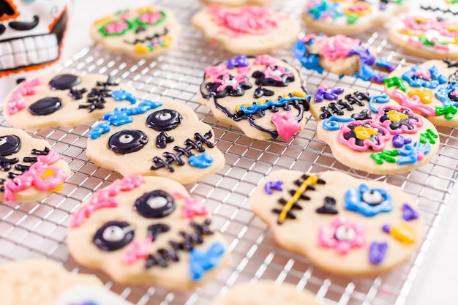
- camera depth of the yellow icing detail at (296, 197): 42.1 centimeters
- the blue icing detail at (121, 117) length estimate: 4.9 centimeters
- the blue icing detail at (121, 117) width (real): 1.2 centimeters
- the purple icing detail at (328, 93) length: 2.0 centimeters
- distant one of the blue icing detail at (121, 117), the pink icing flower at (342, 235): The blue icing detail
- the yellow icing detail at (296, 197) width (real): 0.4 centimeters
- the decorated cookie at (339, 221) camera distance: 40.4 centimeters
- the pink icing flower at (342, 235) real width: 2.3 centimeters
